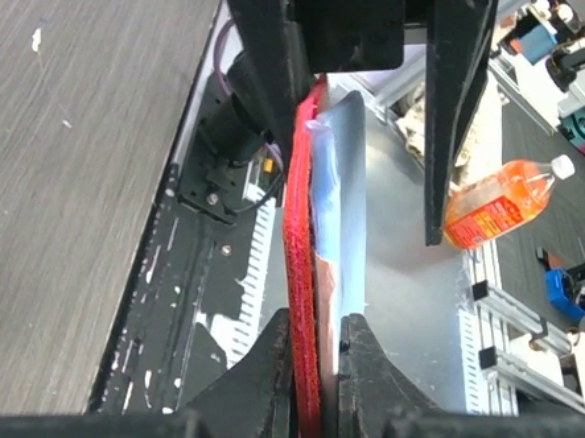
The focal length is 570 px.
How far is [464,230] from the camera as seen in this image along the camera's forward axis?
85.3 centimetres

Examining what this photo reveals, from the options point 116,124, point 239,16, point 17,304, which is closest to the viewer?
point 239,16

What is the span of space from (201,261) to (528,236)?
3.14 m

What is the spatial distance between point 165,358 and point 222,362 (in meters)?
0.06

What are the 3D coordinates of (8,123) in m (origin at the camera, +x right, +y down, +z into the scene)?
(-0.236, -0.079, 0.491)

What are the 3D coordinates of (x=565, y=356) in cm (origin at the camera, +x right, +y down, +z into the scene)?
(47.6, 24.0, 95.4)

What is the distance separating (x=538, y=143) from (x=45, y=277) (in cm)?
122.0

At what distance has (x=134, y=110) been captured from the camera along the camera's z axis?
23.18 inches

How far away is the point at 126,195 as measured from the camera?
53.3cm

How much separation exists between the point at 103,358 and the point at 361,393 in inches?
15.97

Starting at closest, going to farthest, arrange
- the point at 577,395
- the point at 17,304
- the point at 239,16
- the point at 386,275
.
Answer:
the point at 239,16, the point at 17,304, the point at 386,275, the point at 577,395

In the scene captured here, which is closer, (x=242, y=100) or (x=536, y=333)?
(x=242, y=100)

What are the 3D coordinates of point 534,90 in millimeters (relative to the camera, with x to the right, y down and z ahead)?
(606, -322, 1413)

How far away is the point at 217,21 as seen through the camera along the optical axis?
2.460 feet

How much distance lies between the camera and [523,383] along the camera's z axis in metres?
0.81

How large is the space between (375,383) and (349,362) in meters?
0.01

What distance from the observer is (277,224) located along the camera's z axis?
64.9 cm

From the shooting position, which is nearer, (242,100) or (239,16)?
(239,16)

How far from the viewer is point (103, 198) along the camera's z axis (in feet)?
1.70

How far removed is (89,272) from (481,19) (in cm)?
39.1

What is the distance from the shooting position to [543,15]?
4.170ft

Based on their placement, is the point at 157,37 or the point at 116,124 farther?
the point at 157,37

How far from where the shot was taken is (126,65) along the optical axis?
61.0 cm
